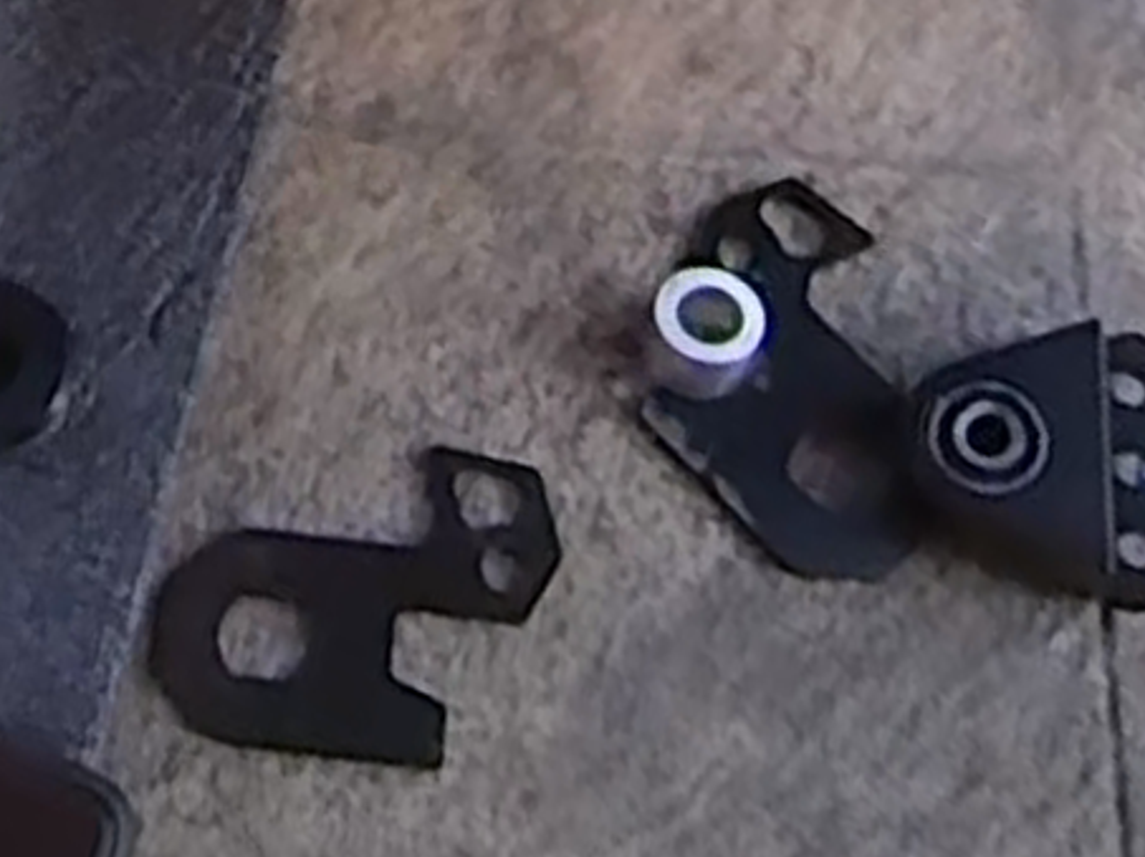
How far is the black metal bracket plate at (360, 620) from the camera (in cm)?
36.4
